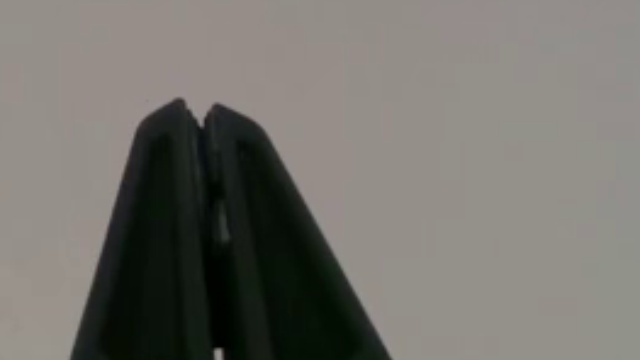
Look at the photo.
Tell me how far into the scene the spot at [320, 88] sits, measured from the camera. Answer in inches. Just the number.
19.4
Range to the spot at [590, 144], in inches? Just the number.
19.2
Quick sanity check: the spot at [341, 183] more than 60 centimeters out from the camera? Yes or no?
No.
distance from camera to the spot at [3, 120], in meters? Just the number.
0.439
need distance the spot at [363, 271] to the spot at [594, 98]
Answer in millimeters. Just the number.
207
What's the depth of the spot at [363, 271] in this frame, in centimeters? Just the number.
39.7
